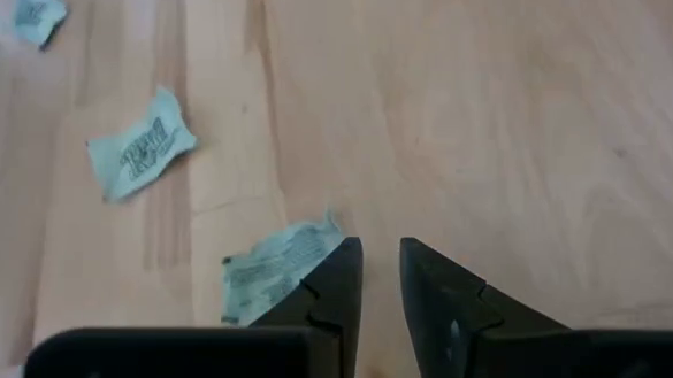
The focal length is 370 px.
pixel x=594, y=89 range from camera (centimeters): 12.2
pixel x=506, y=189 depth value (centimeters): 12.4
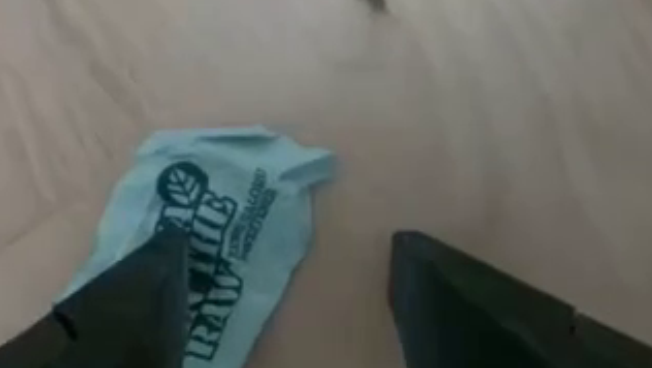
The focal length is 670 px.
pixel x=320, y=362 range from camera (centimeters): 10.9
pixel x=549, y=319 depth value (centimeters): 7.9
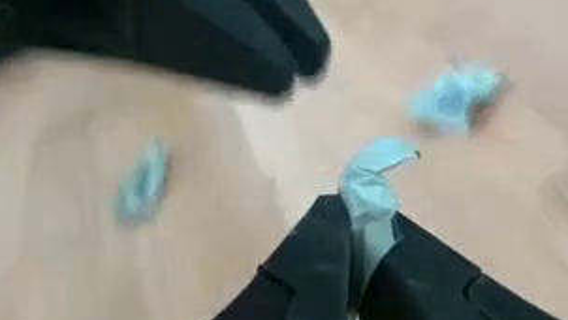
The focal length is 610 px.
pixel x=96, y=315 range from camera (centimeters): 29.2
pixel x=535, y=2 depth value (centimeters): 39.0
